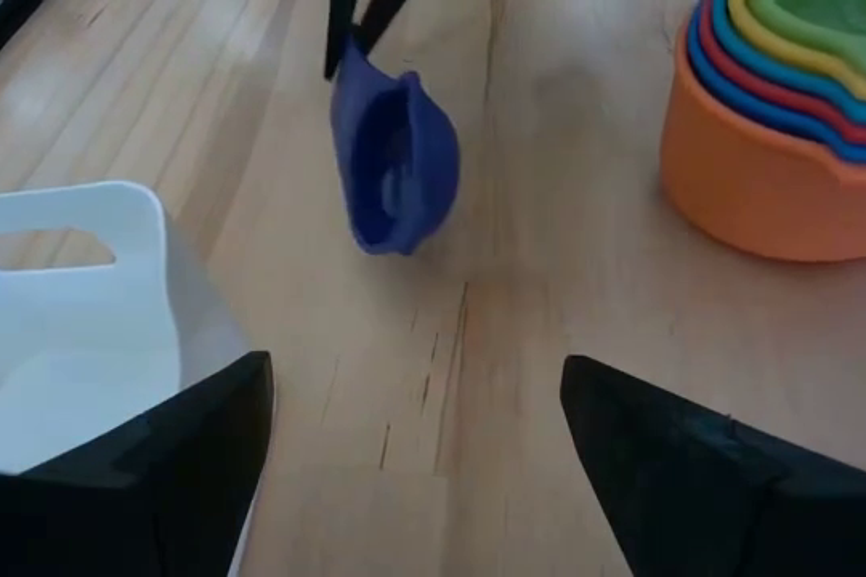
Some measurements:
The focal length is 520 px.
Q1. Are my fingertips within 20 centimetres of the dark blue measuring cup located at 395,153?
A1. yes

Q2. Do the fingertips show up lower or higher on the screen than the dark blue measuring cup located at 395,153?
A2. lower

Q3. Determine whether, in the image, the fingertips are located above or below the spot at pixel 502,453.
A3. above

